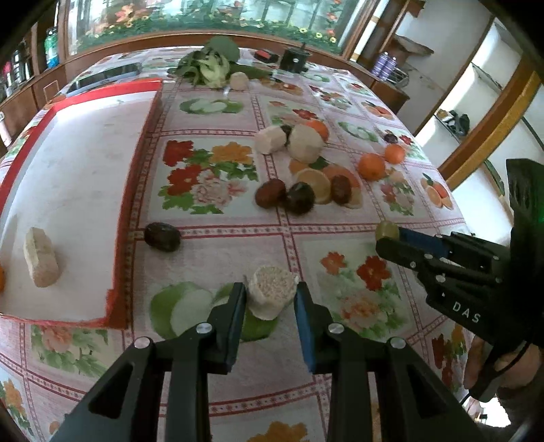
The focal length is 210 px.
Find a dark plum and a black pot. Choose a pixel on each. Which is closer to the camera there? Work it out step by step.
Dark plum: at (299, 197), depth: about 16.4 cm
Black pot: at (294, 60), depth: about 36.1 cm
Depths: 16.4 < 36.1
Closer: dark plum
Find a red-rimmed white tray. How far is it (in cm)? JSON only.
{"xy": [129, 190], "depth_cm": 12.3}
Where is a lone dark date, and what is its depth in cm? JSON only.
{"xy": [162, 236], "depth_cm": 12.5}
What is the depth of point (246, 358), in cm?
11.4
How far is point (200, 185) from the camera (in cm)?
16.8
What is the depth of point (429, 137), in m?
0.980
